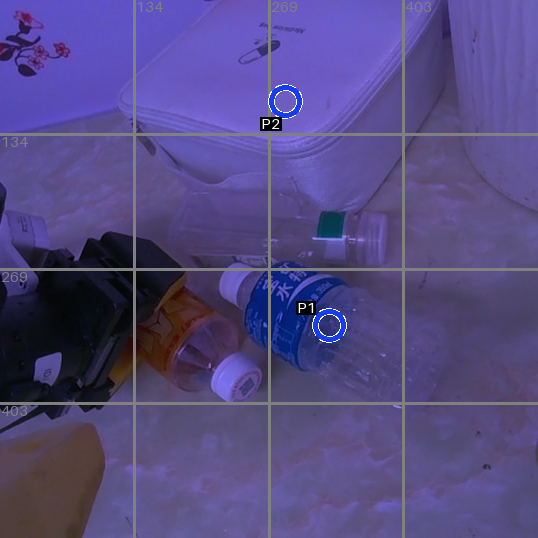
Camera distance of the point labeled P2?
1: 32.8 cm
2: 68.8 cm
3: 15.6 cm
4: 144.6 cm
1
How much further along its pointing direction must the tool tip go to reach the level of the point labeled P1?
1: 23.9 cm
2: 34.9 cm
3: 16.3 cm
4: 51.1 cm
3
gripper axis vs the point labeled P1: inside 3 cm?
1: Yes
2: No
2
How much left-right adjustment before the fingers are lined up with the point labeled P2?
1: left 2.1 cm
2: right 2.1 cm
1
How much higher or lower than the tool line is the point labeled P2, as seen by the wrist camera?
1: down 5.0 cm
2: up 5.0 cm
2
